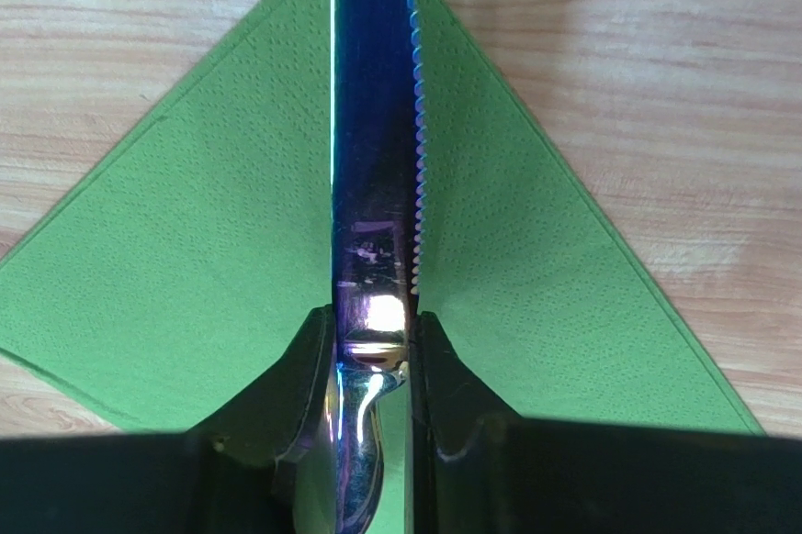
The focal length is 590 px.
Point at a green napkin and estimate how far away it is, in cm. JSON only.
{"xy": [145, 301], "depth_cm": 18.5}
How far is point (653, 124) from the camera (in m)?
0.118
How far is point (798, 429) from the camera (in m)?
0.171
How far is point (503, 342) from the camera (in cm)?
16.8
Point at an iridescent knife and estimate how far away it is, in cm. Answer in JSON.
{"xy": [378, 120], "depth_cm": 10.9}
